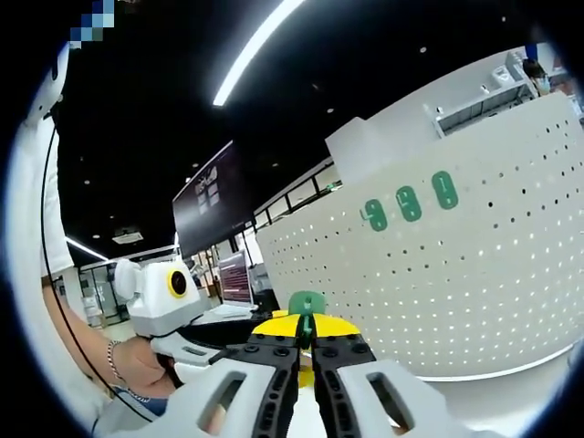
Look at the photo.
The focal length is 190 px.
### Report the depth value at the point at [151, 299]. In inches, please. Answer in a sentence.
The distance from the camera to the point at [151, 299] is 4.4 in.

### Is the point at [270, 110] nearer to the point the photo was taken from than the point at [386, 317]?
no

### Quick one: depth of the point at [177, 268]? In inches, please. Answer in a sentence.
The camera sees the point at [177, 268] at a depth of 5.9 in.

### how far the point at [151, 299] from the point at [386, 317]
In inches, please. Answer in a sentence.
The point at [386, 317] lies at a distance from the point at [151, 299] of about 12.2 in.

